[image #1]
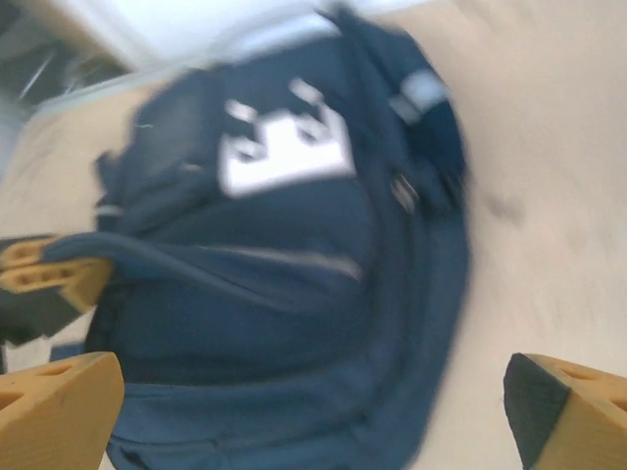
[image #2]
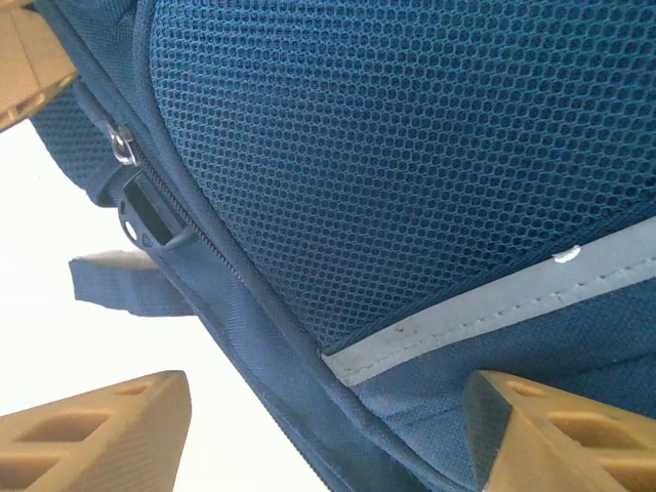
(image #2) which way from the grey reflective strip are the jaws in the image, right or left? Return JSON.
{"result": "left"}
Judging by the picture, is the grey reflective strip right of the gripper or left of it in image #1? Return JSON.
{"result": "right"}
